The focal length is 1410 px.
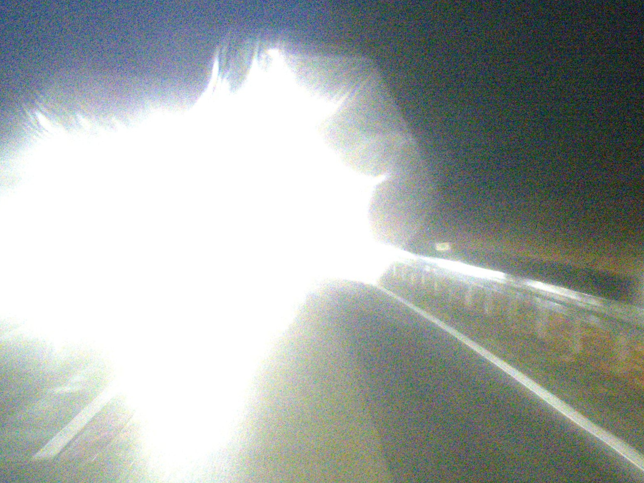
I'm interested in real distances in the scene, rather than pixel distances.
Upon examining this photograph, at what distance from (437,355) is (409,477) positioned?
7.08m

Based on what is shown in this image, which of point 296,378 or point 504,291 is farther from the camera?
point 504,291

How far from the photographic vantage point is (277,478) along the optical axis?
8.11 m

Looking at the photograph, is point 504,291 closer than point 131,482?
No

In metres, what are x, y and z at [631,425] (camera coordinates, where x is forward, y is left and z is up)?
(10.17, -2.23, -1.32)

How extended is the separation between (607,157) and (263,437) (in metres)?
22.0

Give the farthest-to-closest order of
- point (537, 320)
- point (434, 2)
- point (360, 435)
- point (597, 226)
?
point (434, 2) → point (597, 226) → point (537, 320) → point (360, 435)

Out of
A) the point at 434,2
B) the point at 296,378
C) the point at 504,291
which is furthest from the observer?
the point at 434,2

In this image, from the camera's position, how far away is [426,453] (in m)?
8.94

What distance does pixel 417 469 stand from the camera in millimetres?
8496

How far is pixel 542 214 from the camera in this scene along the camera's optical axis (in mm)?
29681

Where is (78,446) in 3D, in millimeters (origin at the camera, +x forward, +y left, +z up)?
(9441, 1619, -1360)

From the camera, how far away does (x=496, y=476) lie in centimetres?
822

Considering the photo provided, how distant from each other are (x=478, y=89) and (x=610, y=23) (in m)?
17.6

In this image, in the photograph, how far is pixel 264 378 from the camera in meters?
13.0

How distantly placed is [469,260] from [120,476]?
24.0 metres

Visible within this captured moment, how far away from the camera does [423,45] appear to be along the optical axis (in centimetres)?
4981

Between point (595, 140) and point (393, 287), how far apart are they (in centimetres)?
682

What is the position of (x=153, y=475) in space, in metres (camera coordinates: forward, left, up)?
(8.11, 0.96, -1.33)

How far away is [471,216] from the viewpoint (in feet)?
135

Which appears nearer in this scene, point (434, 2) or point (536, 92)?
point (434, 2)

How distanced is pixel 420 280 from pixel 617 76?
20.6 ft

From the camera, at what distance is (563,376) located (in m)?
13.2
